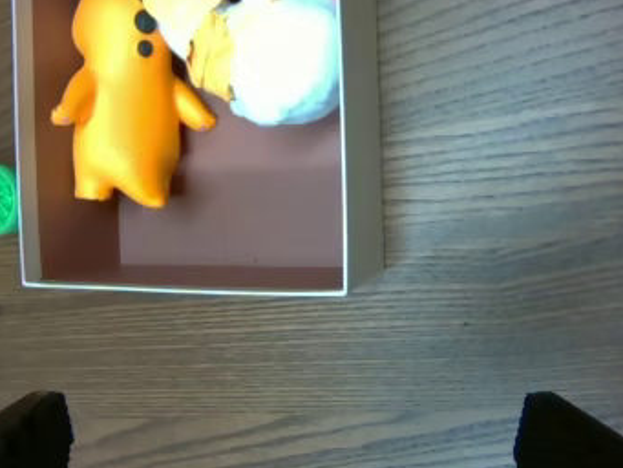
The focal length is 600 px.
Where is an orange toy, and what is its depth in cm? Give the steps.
Location: (128, 101)
Edges: (73, 24), (167, 197)
Size in the image = sqrt((167 - 73)^2 + (197 - 24)^2) = 197 px
Real size ≈ 11.9 cm
Distance from the camera = focal length * real size / size in the image = 600 * 11.9 / 197 = 36.2 cm
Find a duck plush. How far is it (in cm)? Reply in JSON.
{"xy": [258, 46], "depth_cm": 30.8}
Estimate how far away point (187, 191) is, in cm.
39.9
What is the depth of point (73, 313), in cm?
43.6
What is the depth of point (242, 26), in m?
0.310
